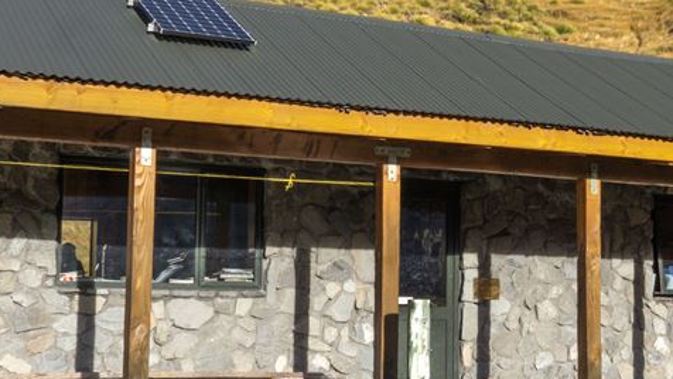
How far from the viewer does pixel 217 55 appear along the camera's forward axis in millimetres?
10705

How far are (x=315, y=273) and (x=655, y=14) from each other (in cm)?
3184

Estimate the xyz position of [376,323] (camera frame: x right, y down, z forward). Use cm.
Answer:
(32, 104, 992)

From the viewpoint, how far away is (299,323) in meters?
11.3

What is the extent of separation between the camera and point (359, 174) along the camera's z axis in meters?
11.7

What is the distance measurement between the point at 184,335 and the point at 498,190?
3.42m

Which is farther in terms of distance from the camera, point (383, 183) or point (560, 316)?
point (560, 316)

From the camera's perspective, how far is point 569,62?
45.5ft

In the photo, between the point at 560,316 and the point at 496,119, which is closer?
the point at 496,119

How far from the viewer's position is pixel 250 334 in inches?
437

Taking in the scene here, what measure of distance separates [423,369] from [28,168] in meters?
3.63

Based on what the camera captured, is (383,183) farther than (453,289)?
No

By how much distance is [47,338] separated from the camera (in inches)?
410

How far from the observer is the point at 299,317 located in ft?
37.1

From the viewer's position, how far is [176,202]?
432 inches

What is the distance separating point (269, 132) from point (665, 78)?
21.1ft

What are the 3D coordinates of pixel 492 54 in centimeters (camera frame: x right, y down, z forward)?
(165, -143, 1341)

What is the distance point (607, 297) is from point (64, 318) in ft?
17.5

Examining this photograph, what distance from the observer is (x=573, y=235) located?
12.7 metres

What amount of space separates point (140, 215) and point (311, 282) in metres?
2.59

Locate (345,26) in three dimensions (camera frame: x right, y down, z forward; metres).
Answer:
(0.10, -1.67, 13.07)
